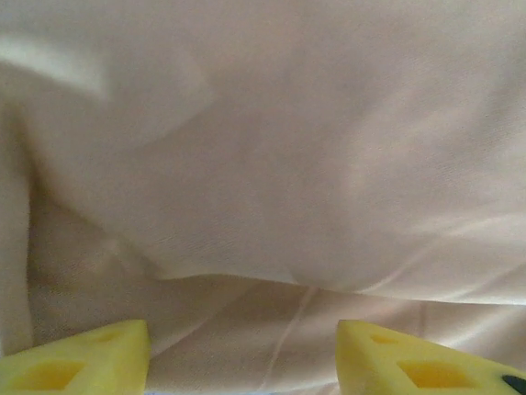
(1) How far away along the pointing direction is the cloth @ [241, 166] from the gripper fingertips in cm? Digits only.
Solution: 2
